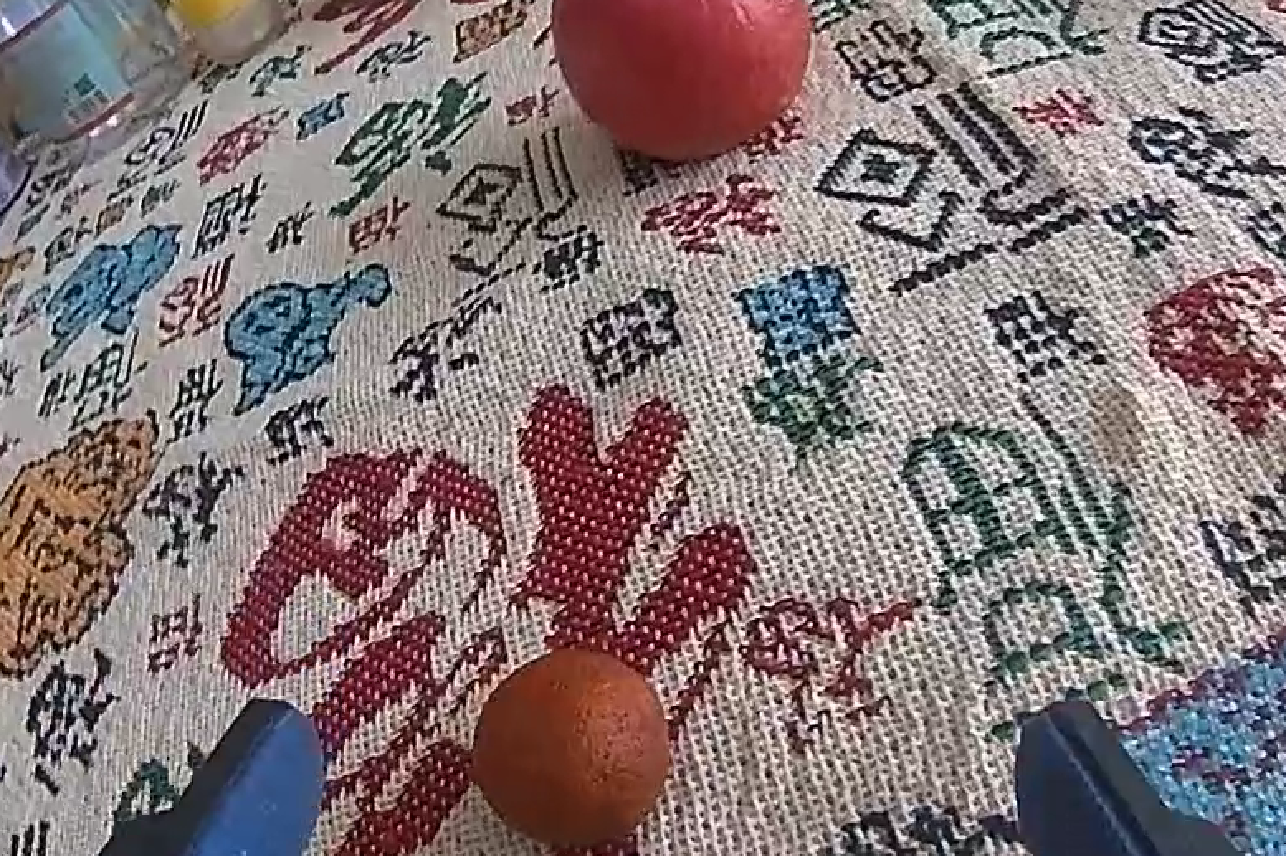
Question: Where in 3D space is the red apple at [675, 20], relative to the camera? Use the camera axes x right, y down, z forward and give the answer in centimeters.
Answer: (0.4, -10.1, 23.1)

